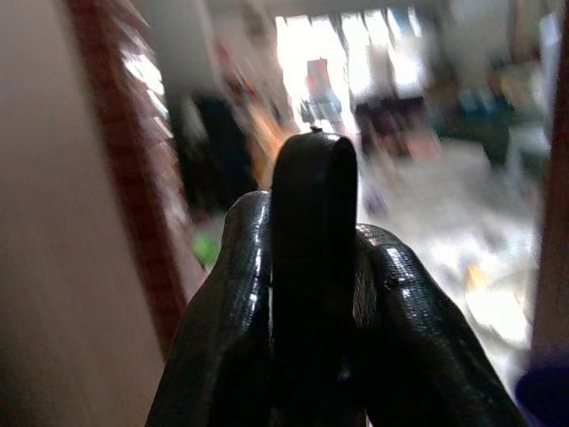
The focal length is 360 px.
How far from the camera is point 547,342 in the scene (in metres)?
0.931

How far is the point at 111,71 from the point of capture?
19.90 inches

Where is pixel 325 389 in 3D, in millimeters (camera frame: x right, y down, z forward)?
(8, 34, 70)

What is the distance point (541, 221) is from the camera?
896mm

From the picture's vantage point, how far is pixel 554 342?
0.909m

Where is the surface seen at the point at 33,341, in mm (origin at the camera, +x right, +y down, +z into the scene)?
(-504, 256, 720)

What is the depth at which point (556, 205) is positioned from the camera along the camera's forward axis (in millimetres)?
846

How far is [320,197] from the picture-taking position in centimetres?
6.6

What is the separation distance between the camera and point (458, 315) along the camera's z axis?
0.070 metres

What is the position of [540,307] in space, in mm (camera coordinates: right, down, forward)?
(664, 247, 940)

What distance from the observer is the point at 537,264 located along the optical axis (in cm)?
93.1

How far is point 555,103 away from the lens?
80.6 centimetres
